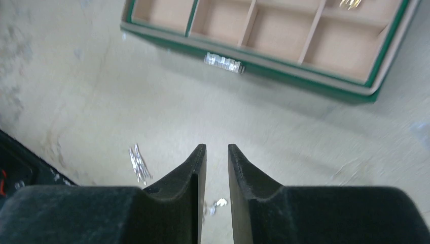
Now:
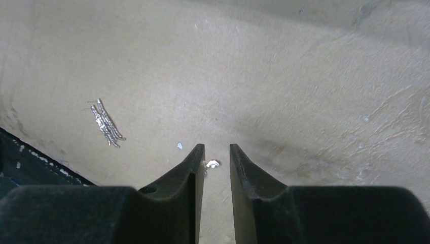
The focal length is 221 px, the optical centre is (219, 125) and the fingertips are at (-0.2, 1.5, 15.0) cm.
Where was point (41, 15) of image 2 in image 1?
[103, 79]
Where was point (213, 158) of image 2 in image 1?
[222, 197]
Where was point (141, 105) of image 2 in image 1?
[170, 153]
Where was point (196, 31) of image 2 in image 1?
[219, 106]
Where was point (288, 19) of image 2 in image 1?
[281, 107]
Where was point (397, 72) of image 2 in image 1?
[348, 149]
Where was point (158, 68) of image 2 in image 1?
[188, 127]
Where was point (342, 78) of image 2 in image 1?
[315, 149]
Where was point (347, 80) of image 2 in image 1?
[318, 150]
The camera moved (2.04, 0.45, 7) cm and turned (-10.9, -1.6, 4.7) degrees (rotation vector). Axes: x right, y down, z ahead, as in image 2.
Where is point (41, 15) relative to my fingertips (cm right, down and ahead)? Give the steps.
In image 1: (103, 79)
Lens distortion: small
Without the rotation = (103, 79) rotated by (10.9, 1.6, -4.7) degrees = (99, 44)
Shift in x = 99 - 41 = 58 px
Pixels from centre = 99 - 219 = -120 px
Depth = (focal length · move right - pixels from centre · move ahead) / shift = (221 · 2.04 - (-120) · 7) / 58 = (450.84 - (-840)) / 58 = 1290.84 / 58 = 22.3 cm
Right of the camera ≈ -18.2 cm
Down from the camera ≈ -11.3 cm
From the fingertips = (right, down, depth) - fingertips = (-18.2, -11.3, 22.3) - (-0.2, 1.5, 15.0) = (-18.0, -12.8, 7.3) cm
Between the fingers? no
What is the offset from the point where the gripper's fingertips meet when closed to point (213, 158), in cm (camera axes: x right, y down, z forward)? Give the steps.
In image 1: (222, 197)
Lens distortion: small
Without the rotation = (222, 197) rotated by (10.9, 1.6, -4.7) degrees = (232, 152)
Shift in x = 232 - 213 = 19 px
Pixels from centre = 232 - 219 = 13 px
Depth = (focal length · move right - pixels from centre · move ahead) / shift = (221 · 2.04 - 13 · 7) / 19 = (450.84 - 91) / 19 = 359.84 / 19 = 18.9 cm
Right of the camera = (x - centre x) · depth / focal length = (213 - 219) · 18.9 / 221 = -0.5 cm
Down from the camera = (y - centre y) · depth / focal length = (158 - 125) · 18.9 / 221 = 2.8 cm
From the fingertips = (right, down, depth) - fingertips = (-0.5, 2.8, 18.9) - (-0.2, 1.5, 15.0) = (-0.3, 1.3, 3.9) cm
Between the fingers? no
